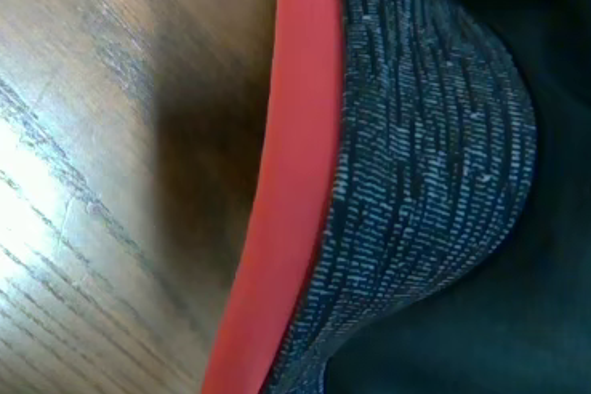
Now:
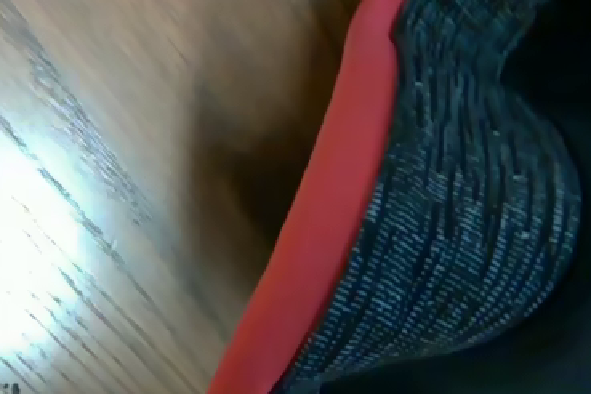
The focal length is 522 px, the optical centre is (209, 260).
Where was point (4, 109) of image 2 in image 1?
out of view
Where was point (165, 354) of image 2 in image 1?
[84, 290]
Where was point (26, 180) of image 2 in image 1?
out of view
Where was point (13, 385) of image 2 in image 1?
out of view
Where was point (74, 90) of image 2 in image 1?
out of view
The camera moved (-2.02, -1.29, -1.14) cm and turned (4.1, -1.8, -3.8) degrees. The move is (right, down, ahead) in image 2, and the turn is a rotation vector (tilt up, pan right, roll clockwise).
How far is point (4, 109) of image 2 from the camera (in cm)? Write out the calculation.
Match in image 1: out of view, so can't triangulate
Depth ≈ 14.7 cm
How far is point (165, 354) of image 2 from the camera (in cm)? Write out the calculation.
Match in image 1: (84, 290)
Lens distortion: small
With the camera's turn undone = (84, 290) rotated by (-4.1, 1.8, 3.8) degrees = (98, 319)
Disparity in x = 98 − 165 = -67 px
Pixels from centre = 98 − 209 = -111 px
Depth = (focal length × move right − pixels from centre × move ahead) ÷ disparity = (522 × (-2.02) − (-111) × (-1.14)) ÷ (-67) = (-1054.44 − 126.54) ÷ (-67) = -1180.98 ÷ (-67) = 17.6 cm
